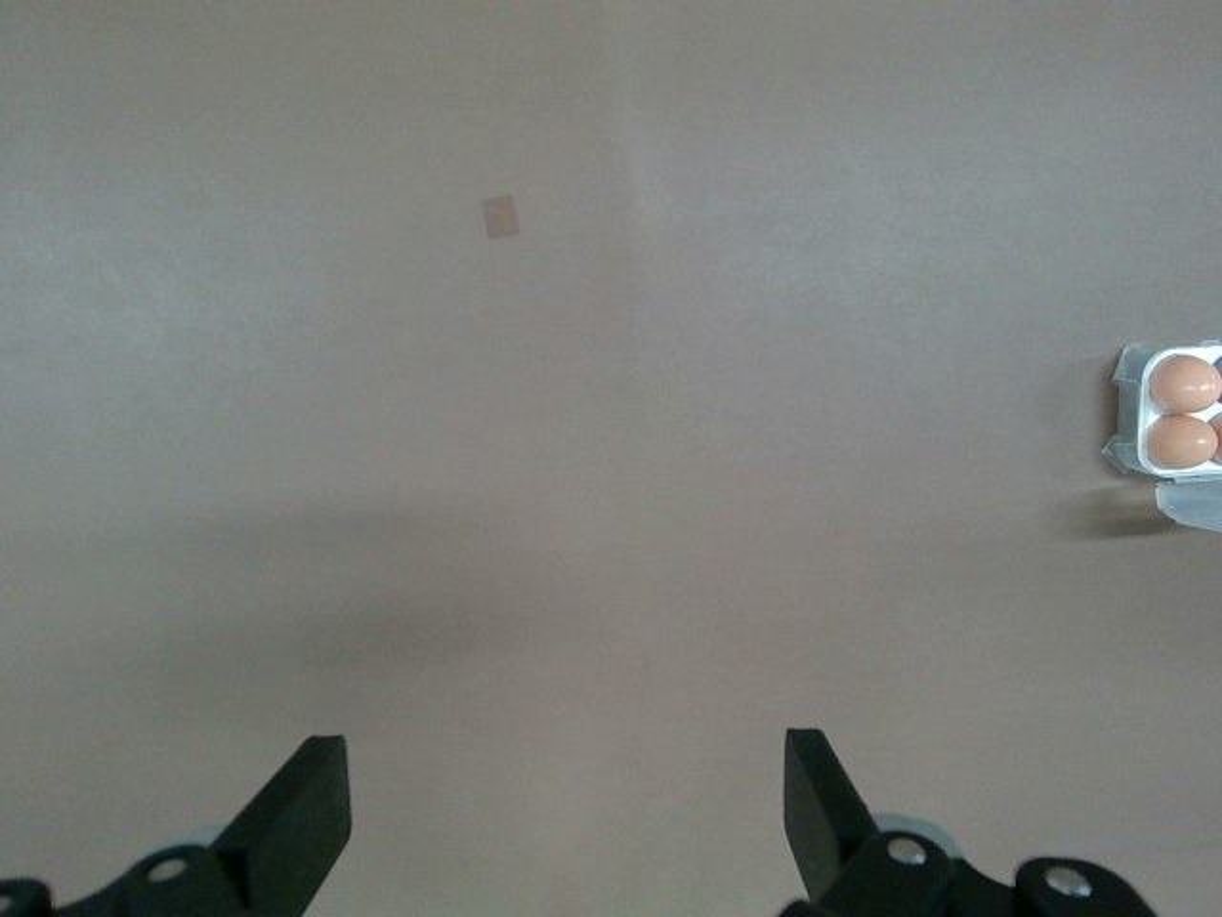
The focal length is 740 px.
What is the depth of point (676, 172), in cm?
55.2
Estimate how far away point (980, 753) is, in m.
0.629
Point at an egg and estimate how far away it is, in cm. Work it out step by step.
Location: (1186, 383)
Endpoints: (1185, 354), (1185, 411)
Size in pixels = 411 - 354 = 57 px
Actual size ≈ 4.2 cm
Distance = focal length · actual size / size in pixels = 740 · 4.2 / 57 = 54.5 cm
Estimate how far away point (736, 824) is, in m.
0.633
